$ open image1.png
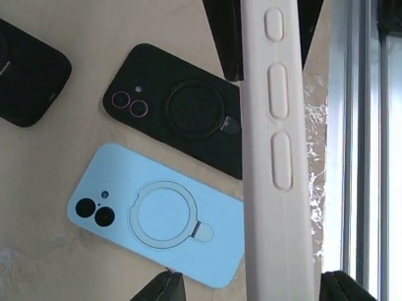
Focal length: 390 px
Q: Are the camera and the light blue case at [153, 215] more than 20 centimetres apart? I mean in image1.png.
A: yes
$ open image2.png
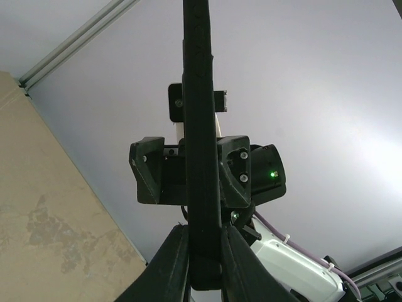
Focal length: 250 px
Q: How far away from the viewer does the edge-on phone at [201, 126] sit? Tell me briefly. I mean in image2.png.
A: Maybe 9.0 centimetres.
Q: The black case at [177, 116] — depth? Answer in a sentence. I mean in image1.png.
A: The depth is 34.7 centimetres.
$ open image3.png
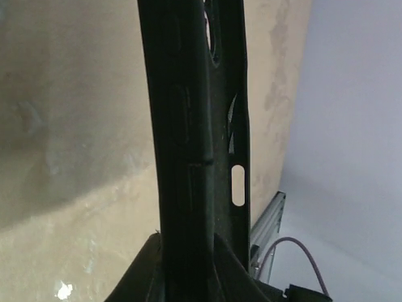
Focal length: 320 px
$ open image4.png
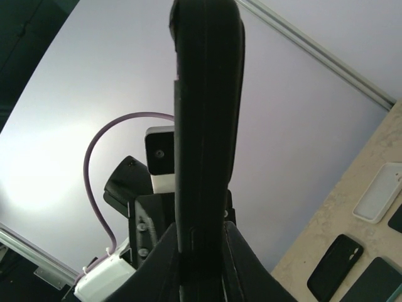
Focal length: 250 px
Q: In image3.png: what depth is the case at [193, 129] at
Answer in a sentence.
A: It's 5.9 centimetres away.
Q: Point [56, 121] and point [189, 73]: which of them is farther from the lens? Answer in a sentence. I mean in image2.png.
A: That would be point [56, 121].
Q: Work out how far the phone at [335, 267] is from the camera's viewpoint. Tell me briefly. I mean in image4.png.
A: Looks like 53.4 centimetres.
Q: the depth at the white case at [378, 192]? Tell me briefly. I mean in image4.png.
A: About 55.7 centimetres from the camera.
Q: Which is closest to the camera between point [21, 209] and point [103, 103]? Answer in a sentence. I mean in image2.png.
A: It looks like point [21, 209] is nearer.
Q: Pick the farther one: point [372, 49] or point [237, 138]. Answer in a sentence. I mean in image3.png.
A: My answer is point [372, 49].
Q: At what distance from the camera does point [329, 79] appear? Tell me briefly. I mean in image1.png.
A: Somewhere near 36.5 centimetres.
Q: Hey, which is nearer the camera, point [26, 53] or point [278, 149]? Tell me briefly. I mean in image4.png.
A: Going with point [278, 149].
